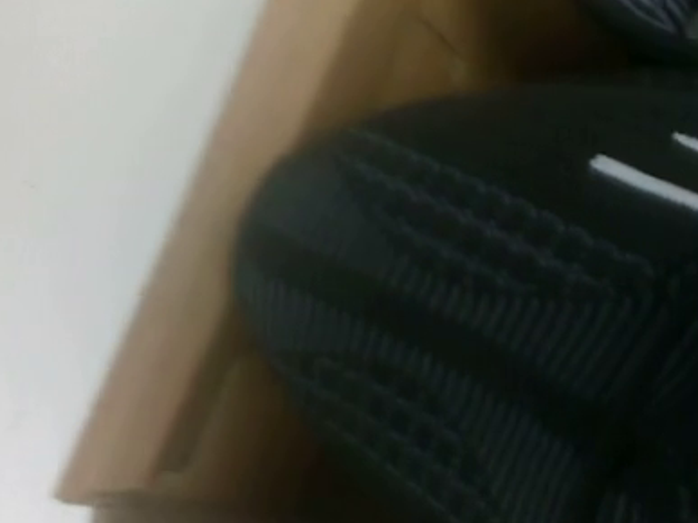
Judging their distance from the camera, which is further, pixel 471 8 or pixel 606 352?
pixel 471 8

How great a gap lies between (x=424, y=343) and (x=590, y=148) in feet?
0.129

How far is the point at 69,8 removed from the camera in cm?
49.3

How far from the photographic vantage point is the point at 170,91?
1.439 ft

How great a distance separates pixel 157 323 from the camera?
0.225 m

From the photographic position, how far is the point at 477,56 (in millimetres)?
259

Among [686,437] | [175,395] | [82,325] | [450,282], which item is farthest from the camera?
[82,325]

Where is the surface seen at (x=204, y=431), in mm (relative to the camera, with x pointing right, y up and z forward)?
(-30, -35, 225)

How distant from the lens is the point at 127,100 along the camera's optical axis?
45.3 cm

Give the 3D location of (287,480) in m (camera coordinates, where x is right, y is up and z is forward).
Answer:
(-0.015, -0.052, 0.253)

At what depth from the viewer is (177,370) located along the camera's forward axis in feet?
0.728

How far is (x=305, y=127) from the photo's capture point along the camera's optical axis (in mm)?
222

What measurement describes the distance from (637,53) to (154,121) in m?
0.263

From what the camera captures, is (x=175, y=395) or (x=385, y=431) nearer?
(x=385, y=431)

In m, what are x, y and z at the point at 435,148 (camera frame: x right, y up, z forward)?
(0.015, 0.019, 0.185)

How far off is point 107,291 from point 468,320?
0.939 feet

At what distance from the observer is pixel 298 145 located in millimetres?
220

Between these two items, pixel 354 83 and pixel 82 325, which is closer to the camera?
pixel 354 83

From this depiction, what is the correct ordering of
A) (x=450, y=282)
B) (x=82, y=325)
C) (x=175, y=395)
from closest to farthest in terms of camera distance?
(x=450, y=282) → (x=175, y=395) → (x=82, y=325)

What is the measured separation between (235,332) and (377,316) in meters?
0.053

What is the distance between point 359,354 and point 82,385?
0.266 meters

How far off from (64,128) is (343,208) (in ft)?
1.011

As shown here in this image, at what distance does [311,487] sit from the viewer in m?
0.261
